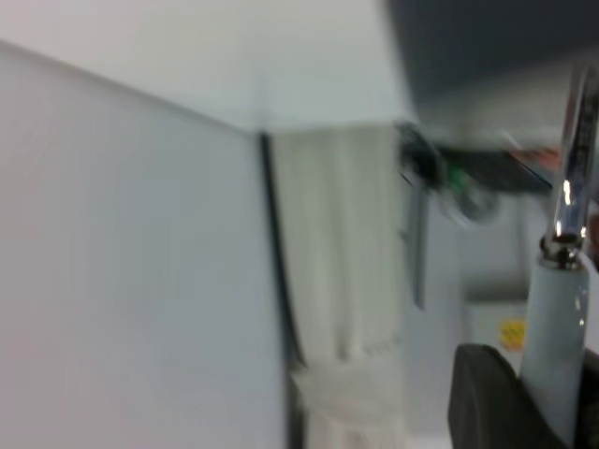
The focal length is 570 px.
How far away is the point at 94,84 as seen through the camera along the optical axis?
414 mm

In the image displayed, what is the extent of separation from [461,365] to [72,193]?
33.2 cm

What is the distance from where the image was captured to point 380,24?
33.1 cm

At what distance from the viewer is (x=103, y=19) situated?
294 millimetres

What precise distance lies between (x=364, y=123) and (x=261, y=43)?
43.3 cm

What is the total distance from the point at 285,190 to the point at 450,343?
3.195 metres

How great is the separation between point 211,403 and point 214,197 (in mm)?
218

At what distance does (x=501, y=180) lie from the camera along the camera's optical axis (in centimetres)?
203.1

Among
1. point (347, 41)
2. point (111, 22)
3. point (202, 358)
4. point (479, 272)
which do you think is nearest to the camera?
point (111, 22)

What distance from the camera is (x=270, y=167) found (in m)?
0.796

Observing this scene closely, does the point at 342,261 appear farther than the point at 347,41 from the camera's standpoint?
Yes

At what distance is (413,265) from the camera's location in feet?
6.673

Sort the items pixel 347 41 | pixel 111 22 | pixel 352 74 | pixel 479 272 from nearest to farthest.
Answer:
pixel 111 22
pixel 347 41
pixel 352 74
pixel 479 272

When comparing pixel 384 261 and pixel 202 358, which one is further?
pixel 384 261

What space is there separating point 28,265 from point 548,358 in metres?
0.315

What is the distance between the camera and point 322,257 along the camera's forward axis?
804mm

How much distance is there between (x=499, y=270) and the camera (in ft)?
11.781

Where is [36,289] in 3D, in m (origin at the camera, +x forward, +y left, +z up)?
(0.351, 0.157, -0.036)

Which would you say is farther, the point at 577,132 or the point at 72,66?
the point at 72,66

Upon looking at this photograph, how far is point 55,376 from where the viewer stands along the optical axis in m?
0.363

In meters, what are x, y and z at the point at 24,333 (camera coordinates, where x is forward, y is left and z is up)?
(0.339, 0.159, -0.061)

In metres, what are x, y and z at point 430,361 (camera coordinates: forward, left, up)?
(3.753, -0.886, -0.866)

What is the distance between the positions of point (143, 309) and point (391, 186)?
1.446 feet
